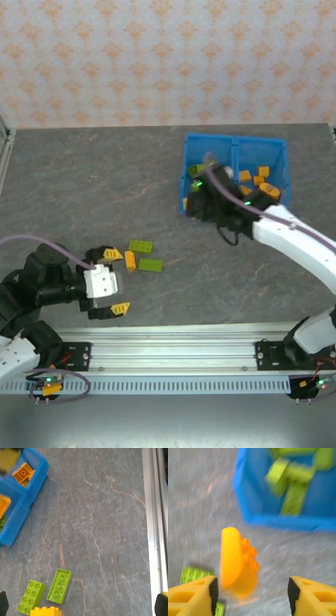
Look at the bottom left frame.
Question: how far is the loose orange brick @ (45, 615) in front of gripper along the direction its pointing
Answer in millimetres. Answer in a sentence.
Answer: Along where the gripper points, the separation between its tips and the loose orange brick @ (45, 615) is 110 millimetres.

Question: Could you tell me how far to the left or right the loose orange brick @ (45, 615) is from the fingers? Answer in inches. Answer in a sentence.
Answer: Measured left/right from the fingertips, the loose orange brick @ (45, 615) sits 2.4 inches left.

